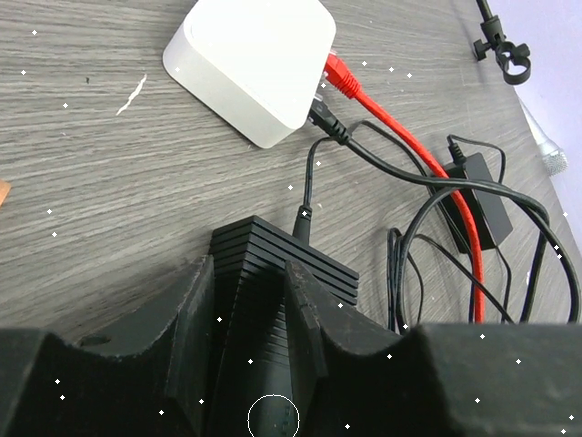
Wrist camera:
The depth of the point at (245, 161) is 19.1 centimetres.
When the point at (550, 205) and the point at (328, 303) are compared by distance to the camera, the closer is the point at (328, 303).
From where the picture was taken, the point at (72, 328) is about 11.7 centimetres away.
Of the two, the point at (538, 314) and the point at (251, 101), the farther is the point at (538, 314).
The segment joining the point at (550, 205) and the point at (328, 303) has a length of 63.8 centimetres.
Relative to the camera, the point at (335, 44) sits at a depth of 28.8 centimetres.
